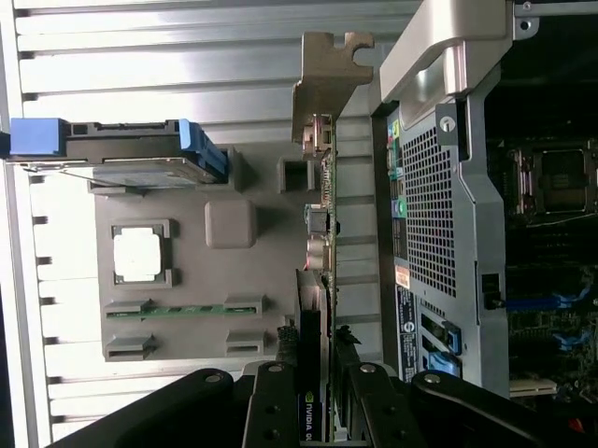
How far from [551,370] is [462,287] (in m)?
0.232

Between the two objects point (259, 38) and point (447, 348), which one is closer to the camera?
point (447, 348)

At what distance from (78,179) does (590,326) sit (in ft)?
1.718

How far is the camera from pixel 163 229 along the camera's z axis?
0.344m

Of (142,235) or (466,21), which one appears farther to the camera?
(142,235)

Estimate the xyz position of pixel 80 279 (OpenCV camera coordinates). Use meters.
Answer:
(-0.215, 0.051, 0.361)

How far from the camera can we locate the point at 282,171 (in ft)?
1.048

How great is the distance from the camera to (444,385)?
0.096 m

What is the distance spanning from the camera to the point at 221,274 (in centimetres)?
35.8

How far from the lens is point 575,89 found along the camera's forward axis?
0.347 meters

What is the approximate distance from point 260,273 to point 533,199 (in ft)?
0.889

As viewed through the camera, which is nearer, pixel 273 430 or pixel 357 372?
pixel 273 430

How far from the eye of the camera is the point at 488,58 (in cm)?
19.9

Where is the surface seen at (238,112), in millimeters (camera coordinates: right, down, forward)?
(-58, -114, 360)

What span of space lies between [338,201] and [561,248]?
220 millimetres

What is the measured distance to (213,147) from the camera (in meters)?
0.266

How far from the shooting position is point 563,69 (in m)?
0.311

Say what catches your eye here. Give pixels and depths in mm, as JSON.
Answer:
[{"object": "PC case", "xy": [439, 233], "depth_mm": 248}]
